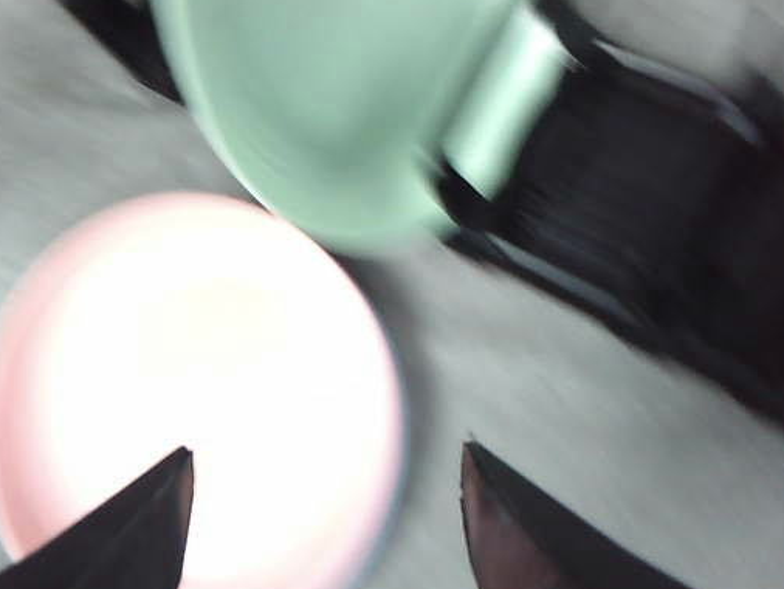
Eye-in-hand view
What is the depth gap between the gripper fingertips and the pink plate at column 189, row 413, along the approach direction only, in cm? 19.1
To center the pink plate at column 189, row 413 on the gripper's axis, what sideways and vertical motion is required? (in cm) left by 6.5, down by 10.1
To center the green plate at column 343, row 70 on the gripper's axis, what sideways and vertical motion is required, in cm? right by 0.7, up by 5.6
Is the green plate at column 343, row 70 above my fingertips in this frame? Yes.
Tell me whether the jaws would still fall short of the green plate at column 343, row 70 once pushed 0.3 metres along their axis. No.
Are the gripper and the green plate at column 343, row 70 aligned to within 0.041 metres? No.
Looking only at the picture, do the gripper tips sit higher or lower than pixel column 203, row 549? Higher.
